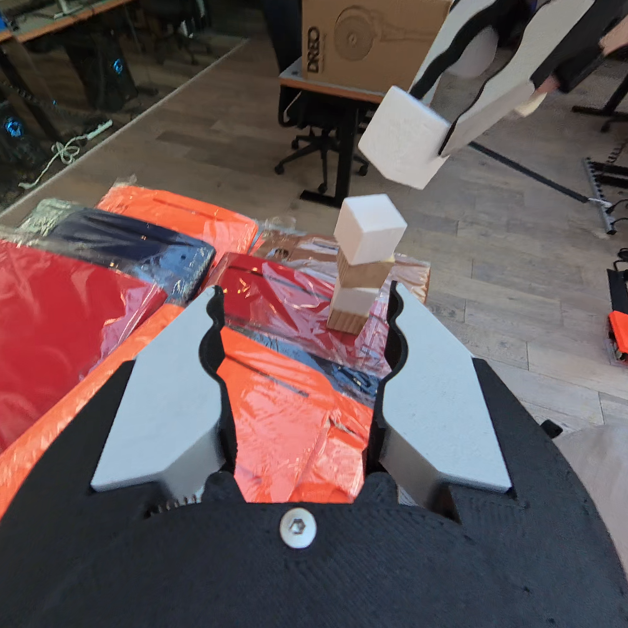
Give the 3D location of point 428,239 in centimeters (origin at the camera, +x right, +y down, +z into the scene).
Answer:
(71.7, -46.9, 195.5)

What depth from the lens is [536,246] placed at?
1952 millimetres

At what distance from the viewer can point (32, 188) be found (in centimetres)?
211.2

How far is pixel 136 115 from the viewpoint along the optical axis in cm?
274.6

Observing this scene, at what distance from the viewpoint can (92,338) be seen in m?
0.368

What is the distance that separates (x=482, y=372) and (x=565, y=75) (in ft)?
0.764

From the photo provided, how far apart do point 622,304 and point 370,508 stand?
92.64 inches

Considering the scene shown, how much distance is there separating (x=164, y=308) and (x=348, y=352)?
0.251 metres

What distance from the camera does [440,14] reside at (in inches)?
47.23

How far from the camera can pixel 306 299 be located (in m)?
0.482

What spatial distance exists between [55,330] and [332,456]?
0.357m

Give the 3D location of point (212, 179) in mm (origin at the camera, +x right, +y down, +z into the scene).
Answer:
(-742, -986, 2247)

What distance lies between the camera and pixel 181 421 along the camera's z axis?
0.235 feet

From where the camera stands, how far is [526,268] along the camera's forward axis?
1842 mm

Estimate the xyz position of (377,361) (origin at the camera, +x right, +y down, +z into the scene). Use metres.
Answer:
(0.091, 0.067, 0.444)

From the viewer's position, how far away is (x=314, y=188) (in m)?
2.219

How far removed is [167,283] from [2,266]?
217 mm

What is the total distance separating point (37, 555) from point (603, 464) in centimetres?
44.2
